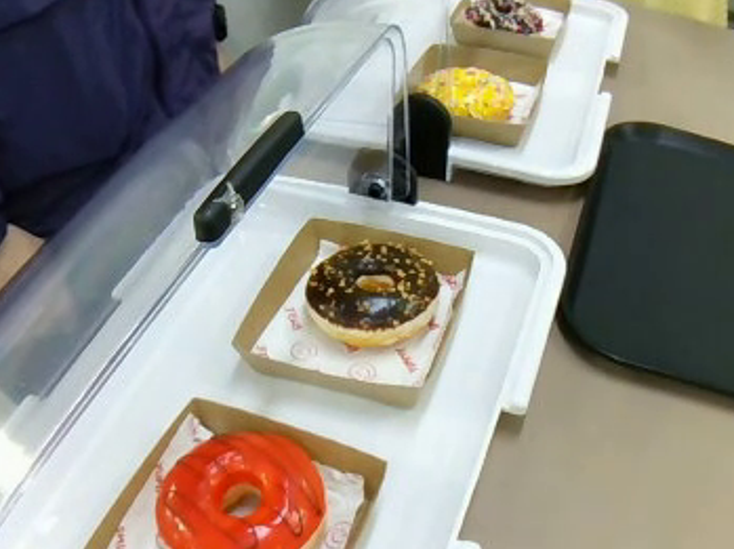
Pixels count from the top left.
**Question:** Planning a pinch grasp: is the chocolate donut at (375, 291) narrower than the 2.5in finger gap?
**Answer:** nope

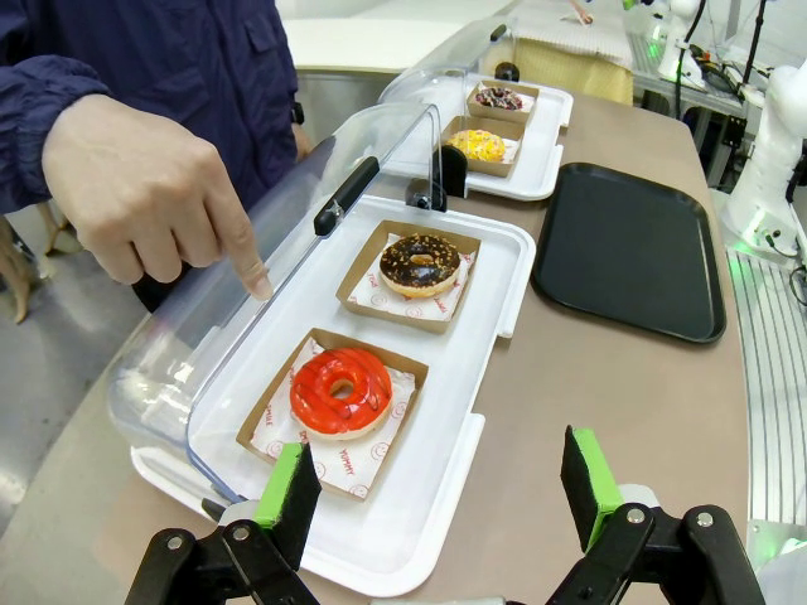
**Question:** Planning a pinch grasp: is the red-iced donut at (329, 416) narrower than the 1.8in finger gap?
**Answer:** nope

